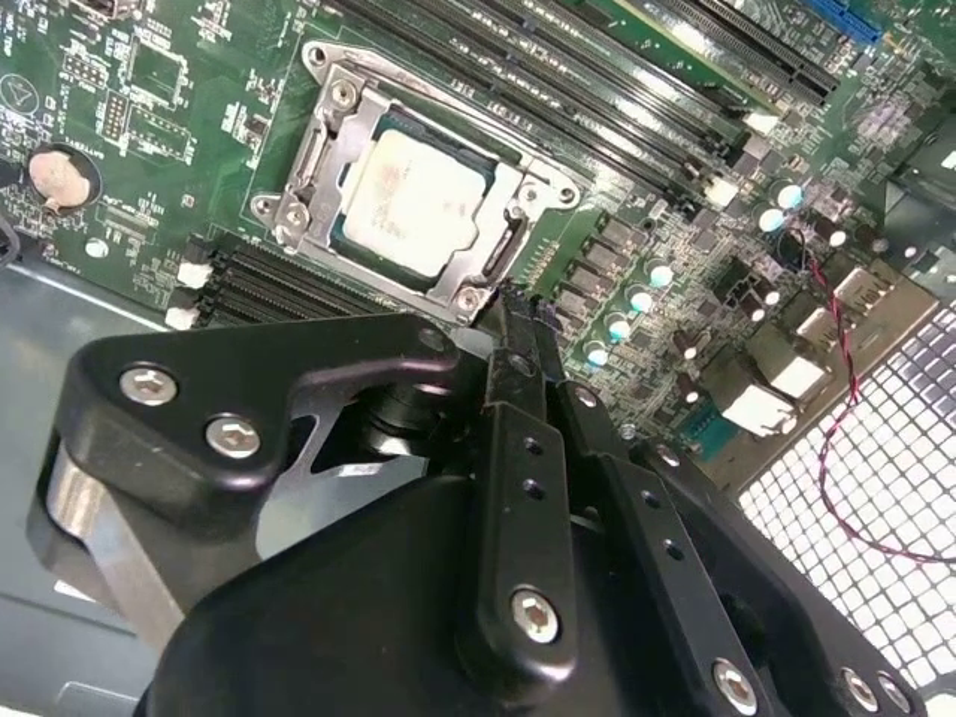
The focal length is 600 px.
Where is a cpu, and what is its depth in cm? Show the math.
Location: (411, 196)
Edge pixels: (358, 178), (476, 237)
Size in pixels = √((476 − 358)² + (237 − 178)²) = 132 px
Physical size ≈ 4.5 cm
Depth = focal length × physical size / size in pixels = 600 × 4.5 / 132 = 20.5 cm
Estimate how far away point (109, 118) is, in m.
0.199
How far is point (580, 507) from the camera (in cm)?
10.0
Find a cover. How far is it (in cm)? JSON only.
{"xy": [332, 97], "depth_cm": 18.8}
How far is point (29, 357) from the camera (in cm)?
20.9
